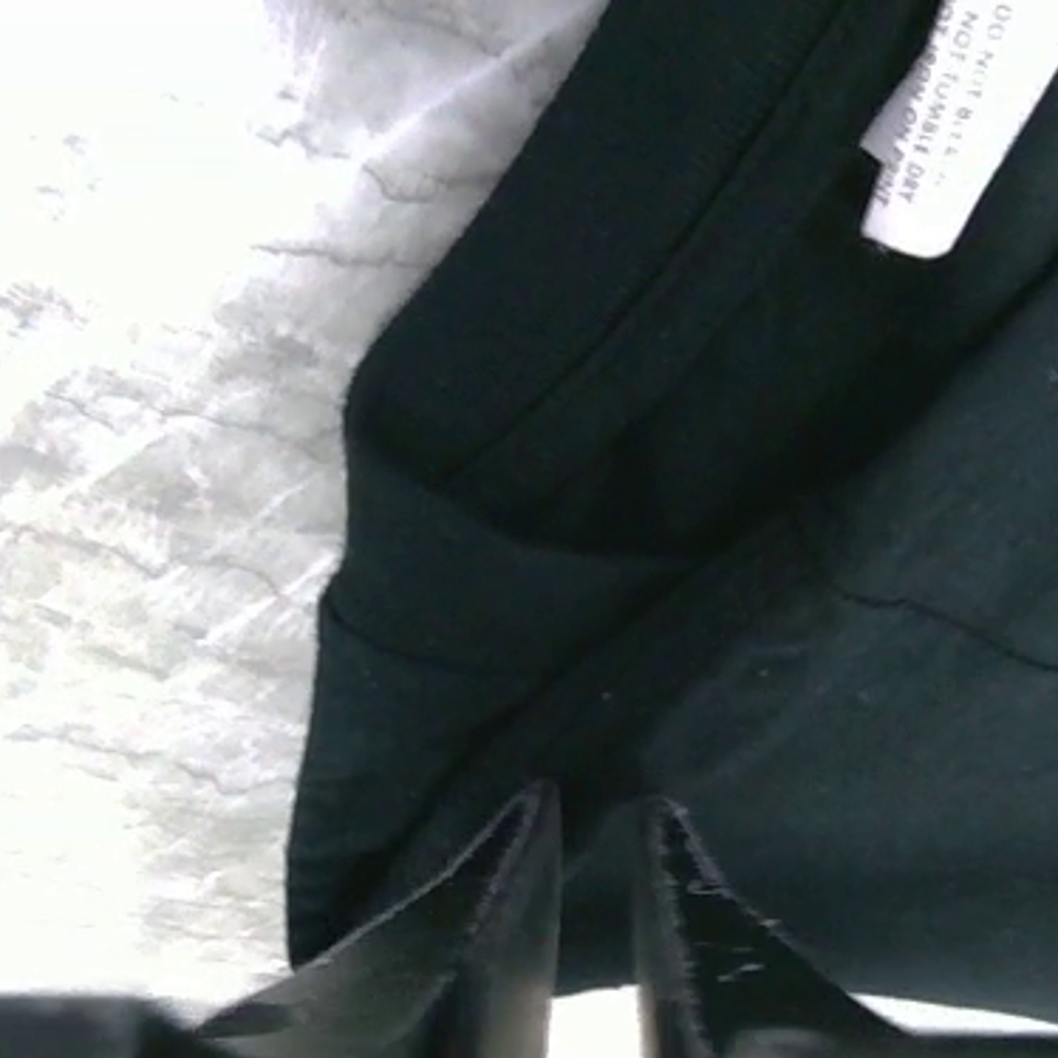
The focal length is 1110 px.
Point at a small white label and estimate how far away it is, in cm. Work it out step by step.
Position in the image: (943, 134)
Edge pixels: (910, 76), (1014, 138)
Apparent size = √((1014 - 910)² + (138 - 76)²) = 121 px
Actual size ≈ 1.1 cm
Depth = focal length × actual size / apparent size = 1110 × 1.1 / 121 = 10.1 cm
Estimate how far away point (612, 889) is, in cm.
17.4
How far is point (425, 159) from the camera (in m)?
0.108
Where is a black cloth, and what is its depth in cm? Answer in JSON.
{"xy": [1056, 592], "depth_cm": 14.6}
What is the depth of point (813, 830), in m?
0.172
